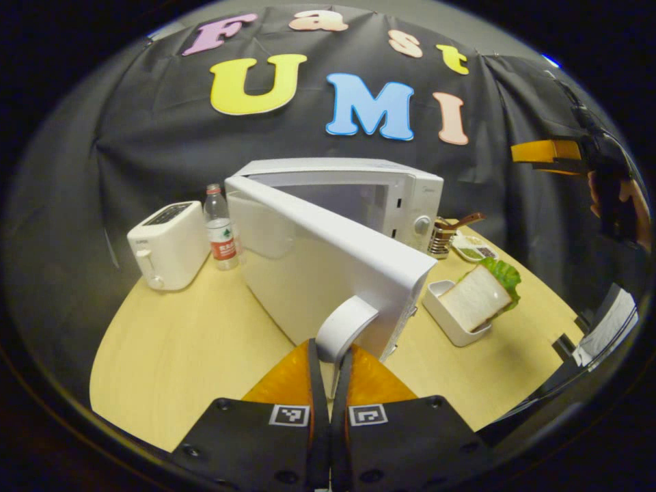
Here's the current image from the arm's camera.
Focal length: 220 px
Prompt: Checking: how far is the divided spice dish at (476, 250) from my camera right now?
Response: 0.630 metres.

Prompt: Checking: how far is the door handle at (345, 326) from my camera right now?
Response: 0.120 metres.

Prompt: Checking: how far is the spot at pixel (335, 351) from my camera right now?
Response: 0.117 metres.

Prompt: Checking: how far is the white microwave at (400, 195) from my camera right now?
Response: 0.447 metres.

Prompt: Checking: how far is the small white tray at (457, 329) from my camera right now?
Response: 0.312 metres.

Prompt: Checking: how far is the white toaster at (168, 242) from my camera right now?
Response: 0.368 metres.

Prompt: The white toaster at (168, 242) and the divided spice dish at (476, 250): distance?
Response: 0.886 metres.

Prompt: How far away does the spot at pixel (430, 175) sit from the point where this was shot?
Response: 0.430 metres.

